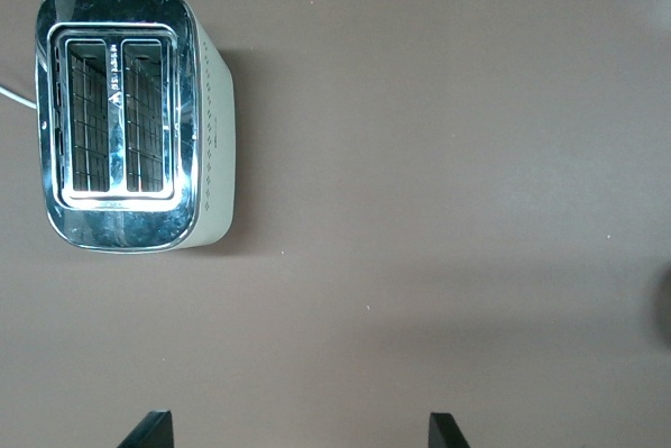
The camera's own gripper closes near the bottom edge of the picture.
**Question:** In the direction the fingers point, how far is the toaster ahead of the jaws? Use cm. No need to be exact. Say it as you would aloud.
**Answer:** Twenty-nine centimetres

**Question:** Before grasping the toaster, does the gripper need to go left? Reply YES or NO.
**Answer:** YES

